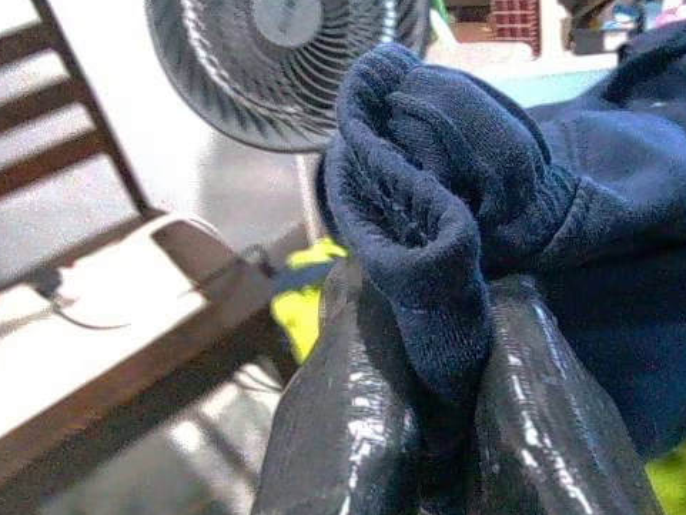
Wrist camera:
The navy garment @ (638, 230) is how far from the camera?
3.6 in
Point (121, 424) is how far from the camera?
24.0 in
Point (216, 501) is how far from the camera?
36.8 in
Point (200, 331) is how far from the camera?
25.6 in
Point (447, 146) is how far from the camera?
3.1 in
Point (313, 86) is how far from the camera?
22.9 in
